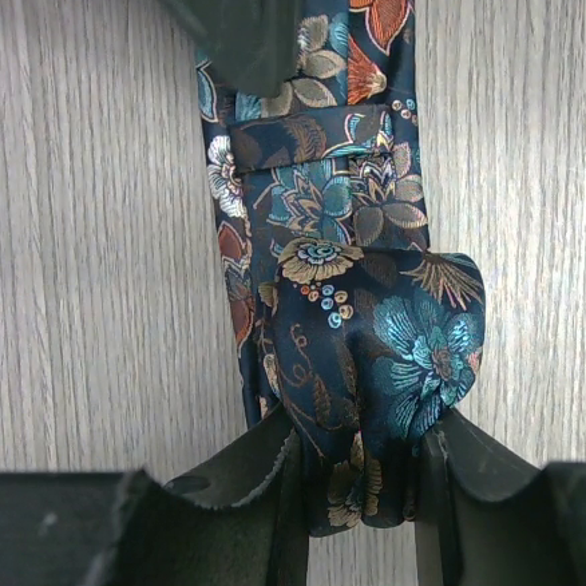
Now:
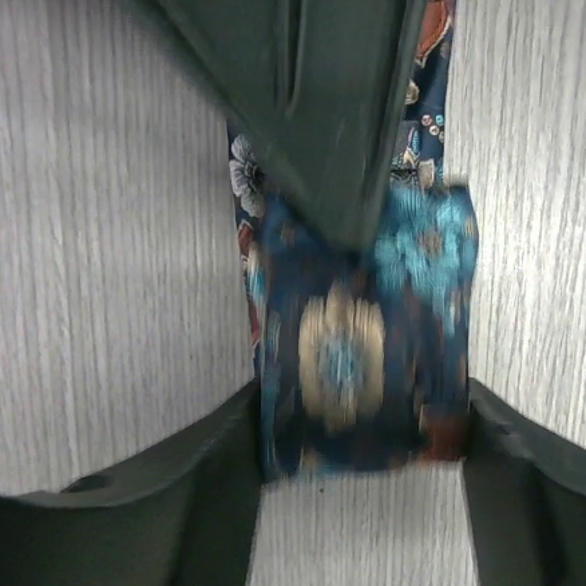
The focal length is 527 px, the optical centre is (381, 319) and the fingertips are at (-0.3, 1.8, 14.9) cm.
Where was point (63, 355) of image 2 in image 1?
[47, 422]
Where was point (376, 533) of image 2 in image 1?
out of view
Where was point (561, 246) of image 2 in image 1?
[539, 292]
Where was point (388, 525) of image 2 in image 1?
out of view
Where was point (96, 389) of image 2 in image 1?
[79, 456]
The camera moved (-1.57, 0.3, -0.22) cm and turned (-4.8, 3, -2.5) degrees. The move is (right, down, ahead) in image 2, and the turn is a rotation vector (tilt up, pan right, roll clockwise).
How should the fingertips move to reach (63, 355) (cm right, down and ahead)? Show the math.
In image 1: (47, 422)
Lens distortion: small
With the camera's turn undone = (47, 422) rotated by (4.8, -3, 2.5) degrees = (8, 364)
Shift in x = 8 - 63 = -55 px
Pixels from centre = 8 - 381 = -373 px
Depth = (focal length * move right - pixels from centre * move ahead) / shift = (527 * (-1.57) - (-373) * (-0.22)) / (-55) = (-827.39 - 82.06) / (-55) = -909.45 / (-55) = 16.5 cm
Right of the camera = (x - centre x) * depth / focal length = (63 - 381) * 16.5 / 527 = -10.0 cm
Down from the camera = (y - centre y) * depth / focal length = (355 - 319) * 16.5 / 527 = 1.1 cm
Offset = (right, down, depth) - fingertips = (-10.0, 1.1, 16.5) - (-0.3, 1.8, 14.9) = (-9.7, -0.7, 1.6) cm
Is that point where the fingertips would close? no
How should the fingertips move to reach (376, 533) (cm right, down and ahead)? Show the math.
In image 1: out of view, so can't triangulate
Estimated depth ≈ 17.7 cm
Right of the camera = (x - centre x) * depth / focal length = (376 - 381) * 17.7 / 527 = -0.2 cm
Down from the camera = (y - centre y) * depth / focal length = (533 - 319) * 17.7 / 527 = 7.2 cm
Offset = (right, down, depth) - fingertips = (-0.2, 7.2, 17.7) - (-0.3, 1.8, 14.9) = (0.1, 5.4, 2.8) cm
Is that point where the fingertips would close? no
